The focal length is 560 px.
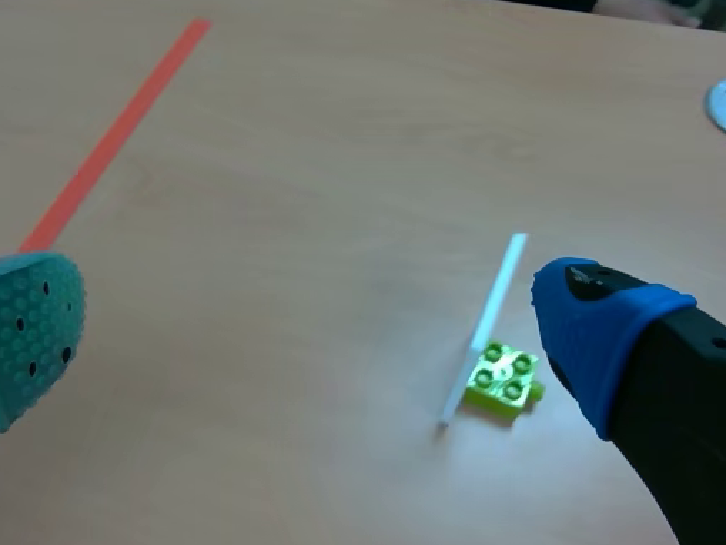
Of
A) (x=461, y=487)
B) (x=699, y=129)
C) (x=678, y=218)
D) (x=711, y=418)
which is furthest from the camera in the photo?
(x=699, y=129)

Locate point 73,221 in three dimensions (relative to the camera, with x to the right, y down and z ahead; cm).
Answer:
(-20.6, -3.6, 39.3)

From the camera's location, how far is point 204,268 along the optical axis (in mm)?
369

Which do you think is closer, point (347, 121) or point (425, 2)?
point (347, 121)

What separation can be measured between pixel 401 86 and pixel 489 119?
0.079 metres

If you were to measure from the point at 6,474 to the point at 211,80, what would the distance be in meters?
0.328

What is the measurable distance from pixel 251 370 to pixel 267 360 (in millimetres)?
11

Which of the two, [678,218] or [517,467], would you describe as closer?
[517,467]

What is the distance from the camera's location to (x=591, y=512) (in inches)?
11.07

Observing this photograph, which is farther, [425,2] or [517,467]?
[425,2]

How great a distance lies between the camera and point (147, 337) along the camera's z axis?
0.343 m

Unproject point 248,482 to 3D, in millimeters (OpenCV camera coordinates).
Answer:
(-60, 111, 295)

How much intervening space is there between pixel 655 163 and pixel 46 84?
499 millimetres

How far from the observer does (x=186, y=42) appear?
49.9 cm

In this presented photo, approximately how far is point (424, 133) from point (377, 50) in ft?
0.353

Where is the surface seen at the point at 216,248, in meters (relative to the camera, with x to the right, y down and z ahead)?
(-0.099, -0.016, 0.376)

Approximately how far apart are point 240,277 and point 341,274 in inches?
2.60

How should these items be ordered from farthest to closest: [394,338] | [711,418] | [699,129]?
1. [699,129]
2. [394,338]
3. [711,418]

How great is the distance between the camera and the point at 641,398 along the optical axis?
0.281 ft

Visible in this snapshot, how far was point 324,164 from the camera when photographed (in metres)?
0.414

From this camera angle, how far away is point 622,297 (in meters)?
0.087

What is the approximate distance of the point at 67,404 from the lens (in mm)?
321

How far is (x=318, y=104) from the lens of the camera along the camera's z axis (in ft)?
1.472
